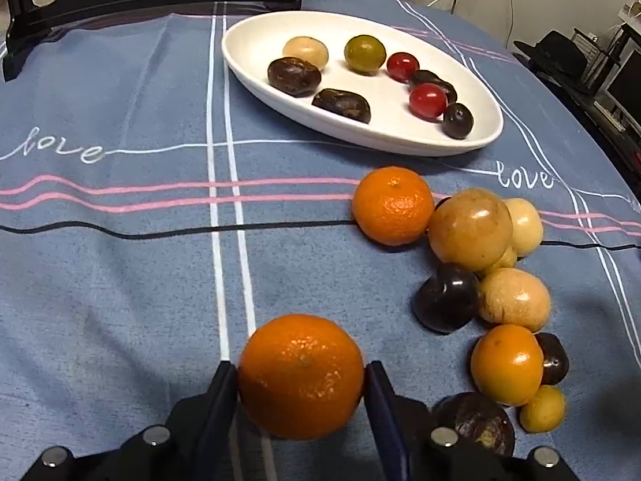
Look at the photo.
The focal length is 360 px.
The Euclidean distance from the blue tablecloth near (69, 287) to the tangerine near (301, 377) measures one hundred twenty-four millimetres.
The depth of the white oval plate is one hundred ninety-nine millimetres.
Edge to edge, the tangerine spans forty-one millimetres.
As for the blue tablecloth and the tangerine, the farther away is the blue tablecloth.
